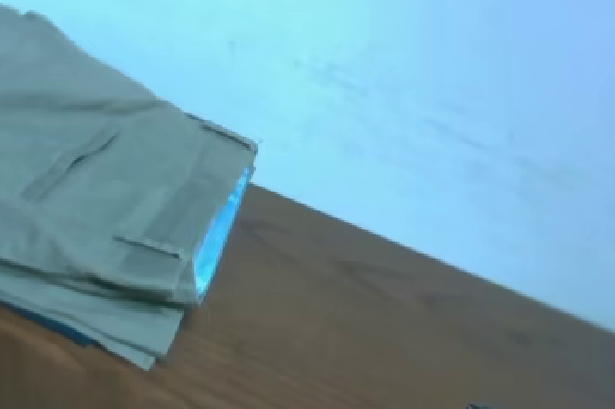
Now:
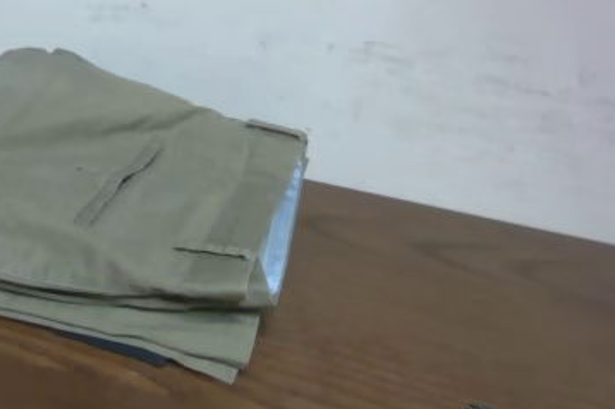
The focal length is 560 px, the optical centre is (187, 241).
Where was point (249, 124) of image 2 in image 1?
[206, 126]
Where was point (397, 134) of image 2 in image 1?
[341, 157]
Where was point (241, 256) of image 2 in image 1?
[175, 255]
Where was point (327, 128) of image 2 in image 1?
[277, 137]
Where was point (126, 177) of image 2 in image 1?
[78, 158]
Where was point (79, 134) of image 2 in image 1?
[40, 106]
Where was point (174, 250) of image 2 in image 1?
[113, 238]
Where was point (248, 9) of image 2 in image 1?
[224, 11]
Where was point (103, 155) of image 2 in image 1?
[60, 131]
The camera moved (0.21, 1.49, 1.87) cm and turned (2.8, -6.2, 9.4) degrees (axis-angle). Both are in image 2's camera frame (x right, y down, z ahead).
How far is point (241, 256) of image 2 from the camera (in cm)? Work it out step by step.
In image 1: (175, 255)
Lens distortion: small
Without the rotation = (175, 255) rotated by (-2.8, 6.2, -9.4) degrees = (240, 279)
Disparity in y = 279 - 256 = 23 px
Pixels from centre = 279 - 241 = 38 px
Depth = (focal length * move down - pixels from centre * move ahead) / disparity = (560 * 1.49 - 38 * 1.87) / 23 = (834.4 - 71.06) / 23 = 763.34 / 23 = 33.2 cm
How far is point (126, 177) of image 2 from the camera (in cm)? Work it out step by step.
In image 1: (78, 158)
Lens distortion: small
Without the rotation = (78, 158) rotated by (-2.8, 6.2, -9.4) degrees = (130, 200)
Disparity in y = 200 - 177 = 23 px
Pixels from centre = 200 - 241 = -41 px
Depth = (focal length * move down - pixels from centre * move ahead) / disparity = (560 * 1.49 - (-41) * 1.87) / 23 = (834.4 - (-76.67)) / 23 = 911.07 / 23 = 39.6 cm
